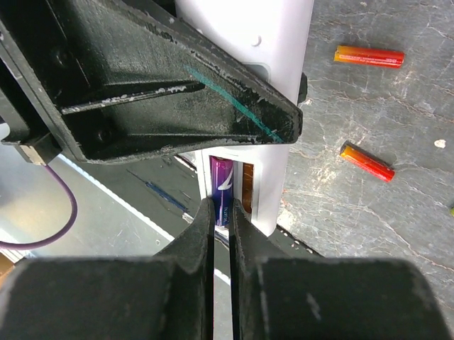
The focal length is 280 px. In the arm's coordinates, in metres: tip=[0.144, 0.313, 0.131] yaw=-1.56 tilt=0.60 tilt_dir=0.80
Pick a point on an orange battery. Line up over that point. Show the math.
Orange battery: pixel (362, 56)
Where the gripper would land: (221, 204)
Offset right in the image ≈ 0.053 m
Offset up in the image ≈ 0.068 m
Image right, in the arm's axes = (cos(yaw), sin(yaw)) = (cos(-1.56), sin(-1.56)) = (0.011, -1.000)
Image up, in the arm's axes = (-sin(yaw), cos(yaw)) = (1.000, 0.011)
Move = offset right * image right + offset up * image up = 0.053 * (0.011, -1.000) + 0.068 * (1.000, 0.011) = (0.069, -0.052) m
Goal = tip + move = (0.144, 0.313) + (0.069, -0.052) = (0.213, 0.261) m
Distance to move = sqrt(0.069^2 + (-0.052)^2) = 0.086 m
Lined up before the move (within 0.02 m)? 0.086 >= 0.02, so no
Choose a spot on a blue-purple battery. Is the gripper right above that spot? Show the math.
Blue-purple battery: pixel (221, 166)
Where the gripper would land: (221, 204)
Offset right in the image ≈ 0.005 m
Offset up in the image ≈ 0.027 m
Image right, in the arm's axes = (cos(yaw), sin(yaw)) = (cos(-1.56), sin(-1.56)) = (0.011, -1.000)
Image up, in the arm's axes = (-sin(yaw), cos(yaw)) = (1.000, 0.011)
Move = offset right * image right + offset up * image up = 0.005 * (0.011, -1.000) + 0.027 * (1.000, 0.011) = (0.027, -0.005) m
Goal = tip + move = (0.144, 0.313) + (0.027, -0.005) = (0.171, 0.308) m
Distance to move = sqrt(0.027^2 + (-0.005)^2) = 0.027 m
Lined up (within 0.02 m)? 0.027 >= 0.02, so no
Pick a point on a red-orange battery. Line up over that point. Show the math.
Red-orange battery: pixel (380, 170)
Where the gripper would land: (221, 204)
Offset right in the image ≈ 0.083 m
Offset up in the image ≈ -0.014 m, ignoring height (the point only appears above the landing spot because of the viewpoint)
Image right, in the arm's axes = (cos(yaw), sin(yaw)) = (cos(-1.56), sin(-1.56)) = (0.011, -1.000)
Image up, in the arm's axes = (-sin(yaw), cos(yaw)) = (1.000, 0.011)
Move = offset right * image right + offset up * image up = 0.083 * (0.011, -1.000) + (-0.014) * (1.000, 0.011) = (-0.013, -0.083) m
Goal = tip + move = (0.144, 0.313) + (-0.013, -0.083) = (0.131, 0.230) m
Distance to move = sqrt((-0.013)^2 + (-0.083)^2) = 0.084 m
Lined up before the move (within 0.02 m)? 0.084 >= 0.02, so no
